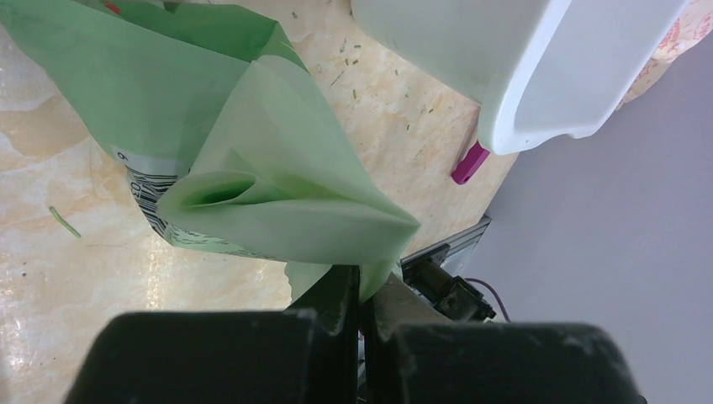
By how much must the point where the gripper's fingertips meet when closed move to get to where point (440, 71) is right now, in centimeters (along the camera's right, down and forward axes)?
(4.4, -9.3, 5.6)

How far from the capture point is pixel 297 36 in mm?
239

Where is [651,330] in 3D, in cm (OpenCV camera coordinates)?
(59.0, 26.2, 73.3)

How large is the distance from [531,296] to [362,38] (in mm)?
815

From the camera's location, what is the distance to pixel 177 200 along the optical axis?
122 millimetres

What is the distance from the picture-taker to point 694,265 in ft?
2.216

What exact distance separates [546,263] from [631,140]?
1.041 feet

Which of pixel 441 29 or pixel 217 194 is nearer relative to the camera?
pixel 217 194

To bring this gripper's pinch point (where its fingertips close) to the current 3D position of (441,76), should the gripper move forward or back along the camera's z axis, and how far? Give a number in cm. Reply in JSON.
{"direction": "forward", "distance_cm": 6.0}

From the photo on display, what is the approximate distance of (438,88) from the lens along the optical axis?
1.312 ft

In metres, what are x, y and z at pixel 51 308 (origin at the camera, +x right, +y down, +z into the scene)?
(-0.196, 0.067, 0.226)

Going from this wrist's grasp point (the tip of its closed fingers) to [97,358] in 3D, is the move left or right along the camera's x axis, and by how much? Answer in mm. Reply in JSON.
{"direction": "left", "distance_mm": 23}

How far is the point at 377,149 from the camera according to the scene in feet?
1.254

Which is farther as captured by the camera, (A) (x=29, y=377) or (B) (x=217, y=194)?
(A) (x=29, y=377)

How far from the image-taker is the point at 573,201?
2.598 feet

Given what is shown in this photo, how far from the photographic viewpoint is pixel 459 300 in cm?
62.1

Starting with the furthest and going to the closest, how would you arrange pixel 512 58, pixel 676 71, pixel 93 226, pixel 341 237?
1. pixel 676 71
2. pixel 93 226
3. pixel 512 58
4. pixel 341 237

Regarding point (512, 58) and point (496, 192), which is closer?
point (512, 58)

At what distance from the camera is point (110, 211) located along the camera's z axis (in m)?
0.218

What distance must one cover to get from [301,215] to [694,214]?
842 mm

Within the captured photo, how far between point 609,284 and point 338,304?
2.906 ft

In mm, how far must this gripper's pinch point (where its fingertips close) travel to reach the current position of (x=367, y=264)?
40

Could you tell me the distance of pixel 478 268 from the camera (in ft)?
3.158

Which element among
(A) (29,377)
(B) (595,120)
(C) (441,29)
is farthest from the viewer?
(B) (595,120)

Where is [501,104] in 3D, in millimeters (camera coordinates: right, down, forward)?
(60, -42, 156)

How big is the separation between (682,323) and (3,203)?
982 mm

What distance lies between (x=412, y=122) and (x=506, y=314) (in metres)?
0.726
